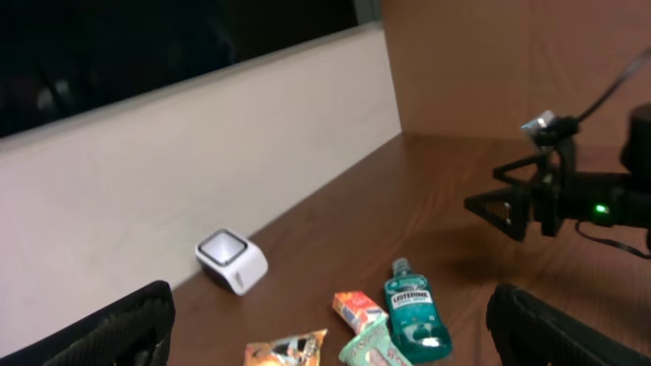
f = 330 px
Measured at the fingertips, my distance to the teal mouthwash bottle is 395 mm.
Measured at the fingertips, my distance to the orange snack pack at [360, 311] is 421 mm.
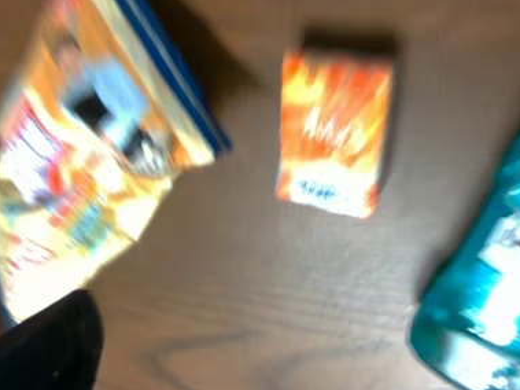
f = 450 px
Measured at the fingertips, my distance to the snack bag at [336, 94] is 129 mm.
Measured at the fingertips, my distance to the packet at [104, 124] is 160 mm.
